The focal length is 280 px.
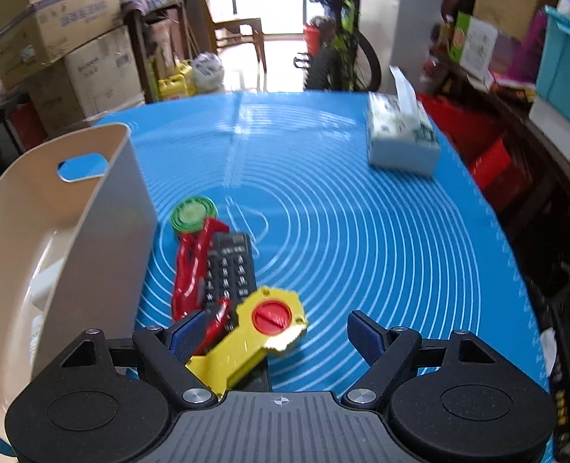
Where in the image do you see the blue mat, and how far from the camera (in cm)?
(376, 249), 26.5 cm

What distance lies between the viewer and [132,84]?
93.6 cm

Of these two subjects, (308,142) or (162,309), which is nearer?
(162,309)

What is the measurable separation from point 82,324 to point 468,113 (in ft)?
3.83

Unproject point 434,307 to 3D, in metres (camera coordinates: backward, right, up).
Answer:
(-0.224, 0.137, -0.067)

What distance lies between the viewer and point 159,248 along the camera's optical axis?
0.27m

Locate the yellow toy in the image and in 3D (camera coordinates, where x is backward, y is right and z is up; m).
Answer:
(262, 336), at (-0.169, -0.014, -0.067)

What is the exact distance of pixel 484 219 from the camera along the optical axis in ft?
0.96

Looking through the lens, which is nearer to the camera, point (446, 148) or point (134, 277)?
point (134, 277)

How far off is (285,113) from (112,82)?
83.6cm

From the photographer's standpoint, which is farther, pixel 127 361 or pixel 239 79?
pixel 239 79

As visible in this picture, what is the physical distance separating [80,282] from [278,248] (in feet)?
0.59

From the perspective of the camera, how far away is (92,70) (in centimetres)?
67.6

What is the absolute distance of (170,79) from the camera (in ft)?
4.09

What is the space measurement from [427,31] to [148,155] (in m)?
1.34

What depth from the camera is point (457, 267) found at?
9.82 inches

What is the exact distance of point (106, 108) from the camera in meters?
0.81

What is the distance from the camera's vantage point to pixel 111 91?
2.673 ft

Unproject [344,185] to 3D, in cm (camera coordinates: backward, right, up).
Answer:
(-32.5, 7.0, 5.5)
